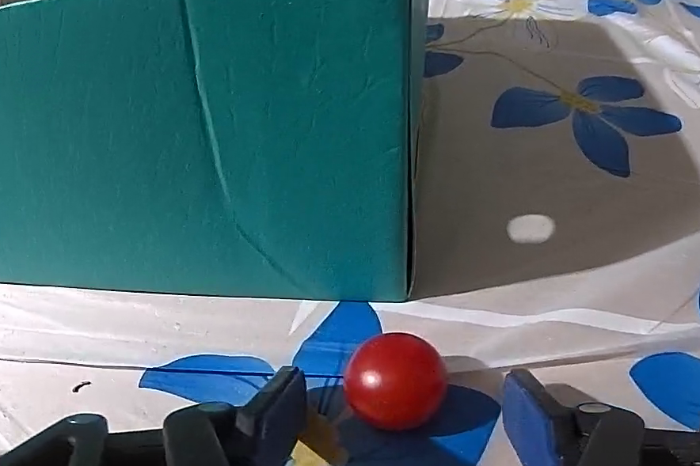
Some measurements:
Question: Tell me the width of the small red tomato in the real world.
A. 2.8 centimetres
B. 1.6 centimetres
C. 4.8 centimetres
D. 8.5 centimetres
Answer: A

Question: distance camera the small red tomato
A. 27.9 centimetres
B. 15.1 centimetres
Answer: B

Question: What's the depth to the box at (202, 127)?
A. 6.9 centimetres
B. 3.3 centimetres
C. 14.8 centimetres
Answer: C

